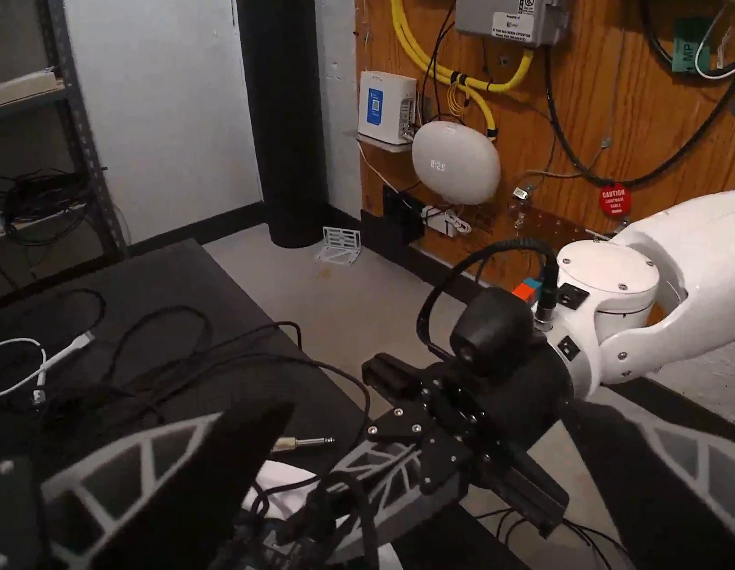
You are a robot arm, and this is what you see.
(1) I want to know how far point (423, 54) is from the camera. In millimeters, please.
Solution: The camera is 1201 mm from point (423, 54).
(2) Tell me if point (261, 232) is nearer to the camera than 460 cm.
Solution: Yes.
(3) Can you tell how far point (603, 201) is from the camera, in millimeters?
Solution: Depth: 967 mm.
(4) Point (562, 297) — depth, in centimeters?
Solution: 27.7 cm or so.
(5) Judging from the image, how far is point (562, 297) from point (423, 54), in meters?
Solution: Somewhere around 1.133 m.
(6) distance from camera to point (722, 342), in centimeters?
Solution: Estimated at 28.0 cm.
